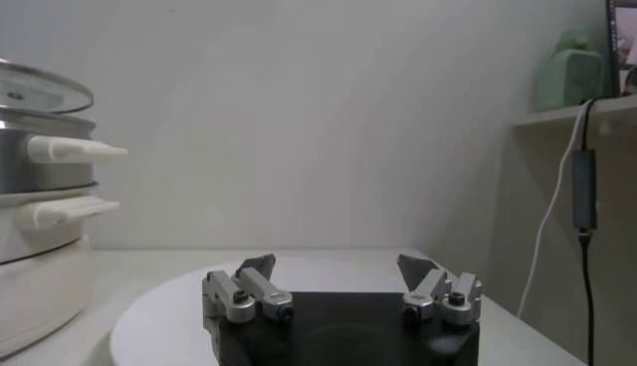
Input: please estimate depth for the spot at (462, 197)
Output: 28 inches
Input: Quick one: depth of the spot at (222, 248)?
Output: 26 inches
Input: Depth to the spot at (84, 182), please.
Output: 14 inches
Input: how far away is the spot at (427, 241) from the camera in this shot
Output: 28 inches
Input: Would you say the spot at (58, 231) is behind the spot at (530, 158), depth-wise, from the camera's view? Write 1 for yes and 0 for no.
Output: 0
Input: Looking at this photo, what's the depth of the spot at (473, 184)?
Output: 28 inches
